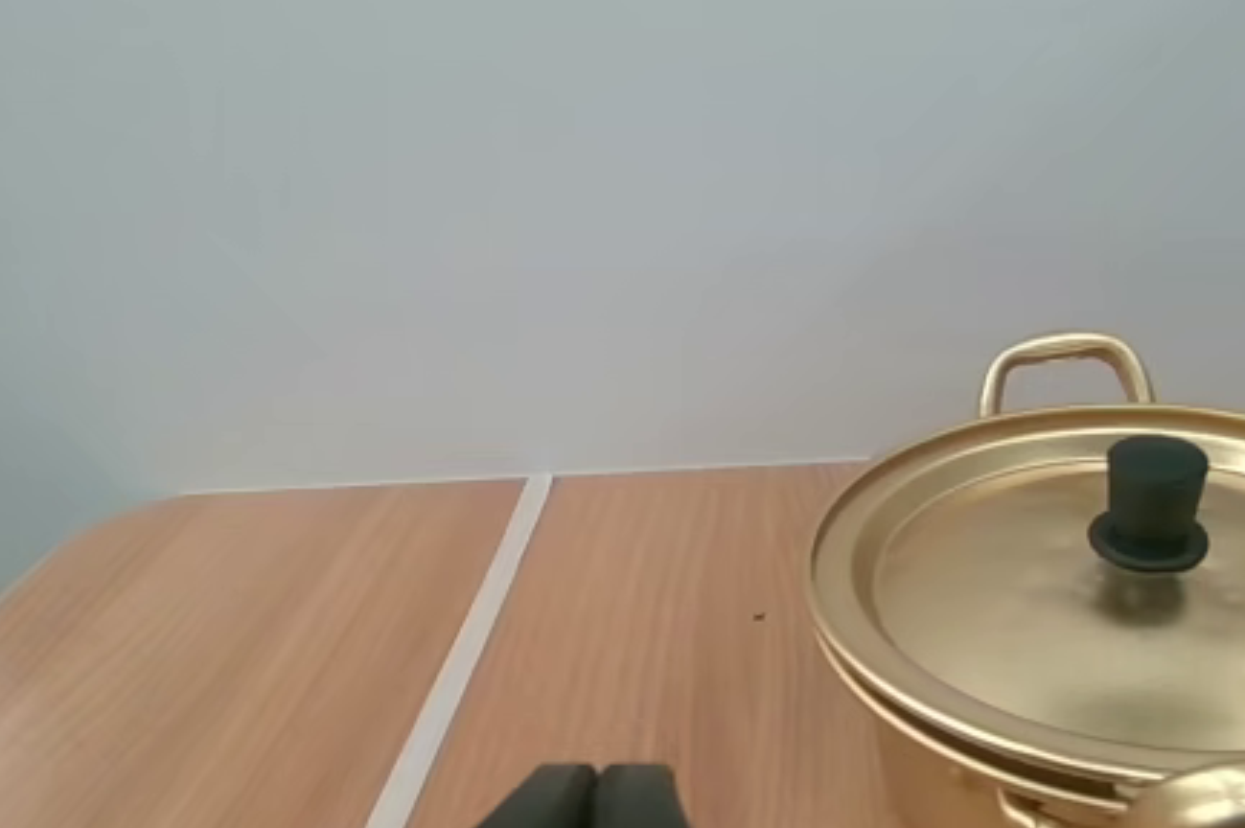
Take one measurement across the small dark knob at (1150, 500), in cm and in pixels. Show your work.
True span: about 3.3 cm
Opposite edges: (1150, 435), (1150, 570)
Apparent span = 570 - 435 = 135 px
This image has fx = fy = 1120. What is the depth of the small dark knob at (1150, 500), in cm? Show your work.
Depth = focal length * true span / apparent span = 1120 * 3.3 / 135 = 27.4 cm
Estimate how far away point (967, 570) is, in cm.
28.0
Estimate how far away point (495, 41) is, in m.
0.414
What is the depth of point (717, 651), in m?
0.383
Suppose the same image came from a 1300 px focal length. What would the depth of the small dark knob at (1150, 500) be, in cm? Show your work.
Depth = focal length * true span / apparent span = 1300 * 3.3 / 135 = 31.8 cm
